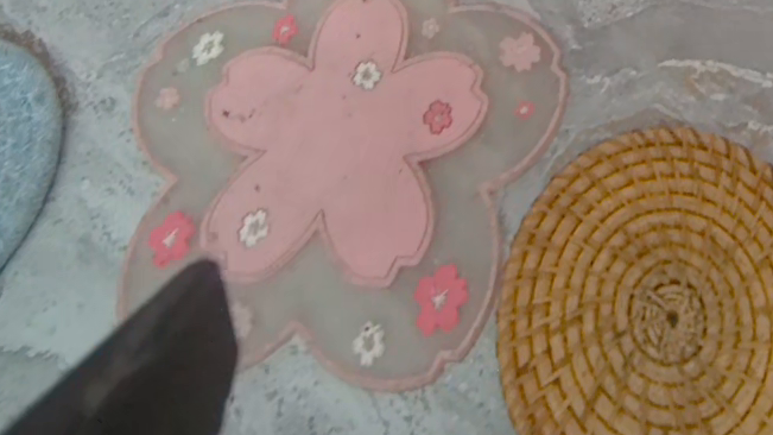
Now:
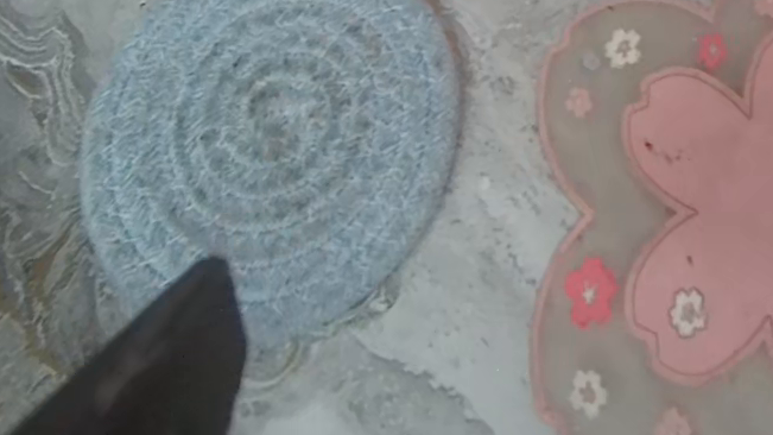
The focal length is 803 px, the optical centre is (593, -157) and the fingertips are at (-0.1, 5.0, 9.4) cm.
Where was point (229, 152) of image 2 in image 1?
out of view
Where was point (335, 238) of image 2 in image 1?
out of view
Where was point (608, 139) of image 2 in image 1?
[192, 119]
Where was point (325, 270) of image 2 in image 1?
out of view
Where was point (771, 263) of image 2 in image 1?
[324, 170]
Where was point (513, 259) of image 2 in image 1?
[108, 236]
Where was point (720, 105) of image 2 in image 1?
[287, 67]
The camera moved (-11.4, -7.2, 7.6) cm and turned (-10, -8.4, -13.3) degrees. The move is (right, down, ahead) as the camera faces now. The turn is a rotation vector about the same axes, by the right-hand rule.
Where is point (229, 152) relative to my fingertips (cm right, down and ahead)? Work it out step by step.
In image 1: out of view, so can't triangulate
Estimated depth: about 23.4 cm
Right of the camera: about -10.7 cm
Down from the camera: about 8.5 cm
From the fingertips = (right, down, depth) - fingertips = (-10.7, 8.5, 23.4) - (-0.1, 5.0, 9.4) = (-10.6, 3.5, 14.0) cm
Between the fingers? no
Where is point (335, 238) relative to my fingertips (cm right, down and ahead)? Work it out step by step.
In image 1: out of view, so can't triangulate
Estimated depth: about 22.4 cm
Right of the camera: about -7.2 cm
Down from the camera: about 10.3 cm
From the fingertips = (right, down, depth) - fingertips = (-7.2, 10.3, 22.4) - (-0.1, 5.0, 9.4) = (-7.1, 5.3, 13.0) cm
Between the fingers? no
